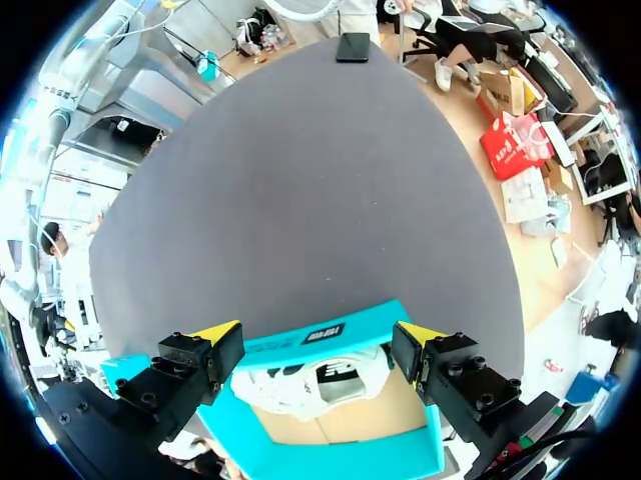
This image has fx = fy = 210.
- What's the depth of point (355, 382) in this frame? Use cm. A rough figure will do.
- Maybe 26 cm.
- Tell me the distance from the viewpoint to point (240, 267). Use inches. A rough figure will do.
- About 15 in.
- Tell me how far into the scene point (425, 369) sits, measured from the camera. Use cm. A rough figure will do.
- It's roughly 7 cm from the lens.
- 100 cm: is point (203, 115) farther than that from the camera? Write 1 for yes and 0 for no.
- 0
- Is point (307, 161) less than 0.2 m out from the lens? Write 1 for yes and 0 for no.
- 0
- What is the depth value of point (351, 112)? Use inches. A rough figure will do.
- Depth: 14 in.
